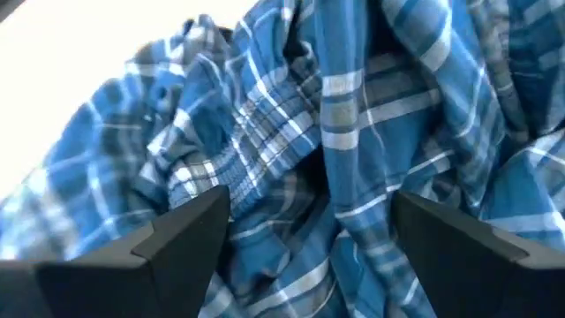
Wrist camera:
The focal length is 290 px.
Input: Next target the plaid shirt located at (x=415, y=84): what gripper-frame move gets the fingertips there (cm)? Roughly is fine. Reply in plain English.
Output: Head 3 centimetres to the right, 5 centimetres up and 1 centimetre forward.
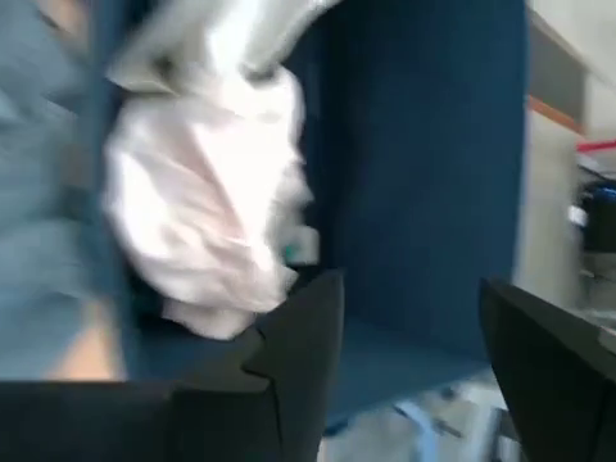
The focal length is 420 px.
Input: Next target the grey-blue garment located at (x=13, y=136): what gripper-frame move gets the fingertips there (cm)? Roughly is fine. Reply in plain English.
Output: Head 29 centimetres to the left, 1 centimetre up and 23 centimetres forward.
